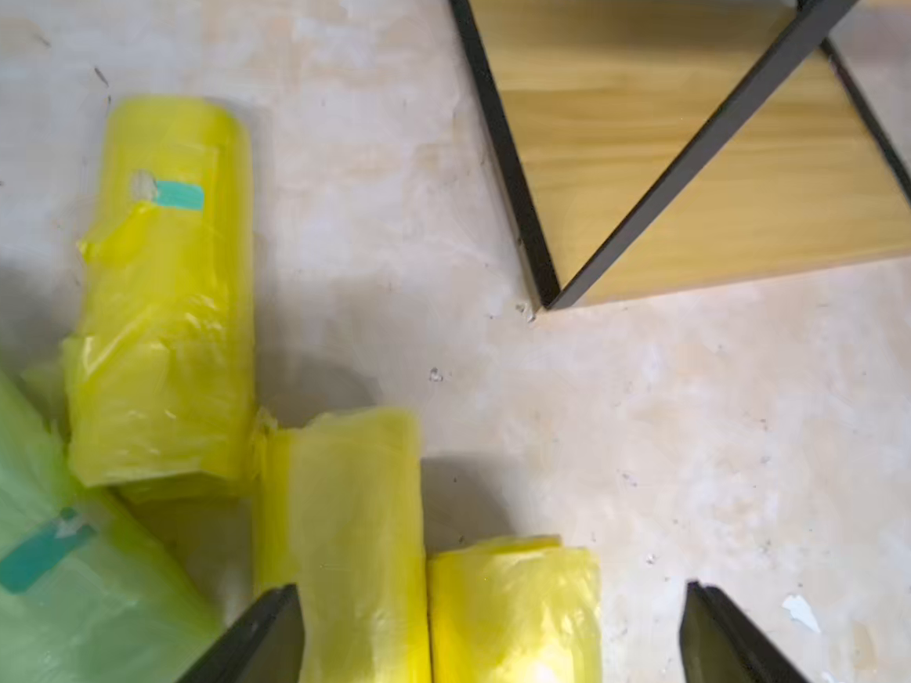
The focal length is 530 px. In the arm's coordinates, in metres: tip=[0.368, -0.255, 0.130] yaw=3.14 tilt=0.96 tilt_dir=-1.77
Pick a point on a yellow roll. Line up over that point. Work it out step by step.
Yellow roll: pixel (514, 591)
Where the gripper would land: (434, 608)
Gap right in the picture ≈ 0.022 m
Gap up in the picture ≈ 0.004 m
Picture right, in the arm's axes = (cos(yaw), sin(yaw)) = (cos(3.14), sin(3.14)) = (-1.000, 0.002)
Picture up, in the arm's axes = (-sin(yaw), cos(yaw)) = (-0.002, -1.000)
Move = gap right × picture right + gap up × picture up = 0.022 × (-1.000, 0.002) + 0.004 × (-0.002, -1.000) = (-0.022, -0.004) m
New position = tip + move = (0.368, -0.255) + (-0.022, -0.004) = (0.346, -0.259) m
Distance to move = √((-0.022)² + (-0.004)²) = 0.022 m
Lined up to begin with (within 0.02 m)? 0.022 ≥ 0.02, so no
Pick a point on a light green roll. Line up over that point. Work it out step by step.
Light green roll: pixel (49, 614)
Where the gripper would land: (434, 608)
Gap right in the picture ≈ -0.099 m
Gap up in the picture ≈ -0.001 m
Picture right, in the arm's axes = (cos(yaw), sin(yaw)) = (cos(3.14), sin(3.14)) = (-1.000, 0.002)
Picture up, in the arm's axes = (-sin(yaw), cos(yaw)) = (-0.002, -1.000)
Move = gap right × picture right + gap up × picture up = -0.099 × (-1.000, 0.002) + (-0.001) × (-0.002, -1.000) = (0.099, 0.001) m
New position = tip + move = (0.368, -0.255) + (0.099, 0.001) = (0.467, -0.254) m
Distance to move = √(0.099² + 0.001²) = 0.099 m
Lined up to begin with (within 0.02 m)? 0.099 ≥ 0.02, so no
